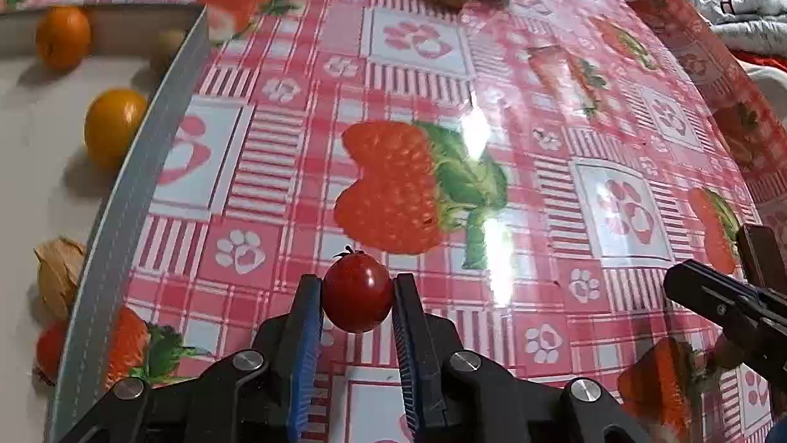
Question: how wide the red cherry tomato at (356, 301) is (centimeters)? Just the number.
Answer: 2.3

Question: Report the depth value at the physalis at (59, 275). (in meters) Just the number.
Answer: 0.102

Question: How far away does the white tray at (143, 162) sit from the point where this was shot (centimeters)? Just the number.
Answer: 13.8

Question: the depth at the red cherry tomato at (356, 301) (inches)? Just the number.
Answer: 4.3

